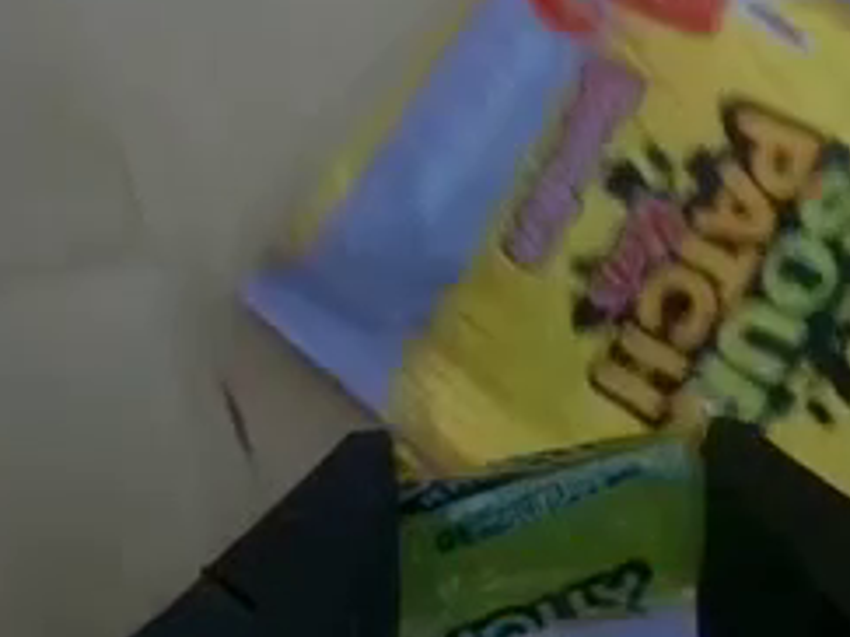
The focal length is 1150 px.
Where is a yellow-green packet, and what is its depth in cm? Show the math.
Position in the image: (550, 526)
Endpoints: (532, 475), (562, 622)
Apparent size = √((562 − 532)² + (622 − 475)²) = 150 px
Real size ≈ 1.3 cm
Distance = focal length × real size / apparent size = 1150 × 1.3 / 150 = 10.0 cm
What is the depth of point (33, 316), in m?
0.127
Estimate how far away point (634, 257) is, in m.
0.132
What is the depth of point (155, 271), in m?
0.130
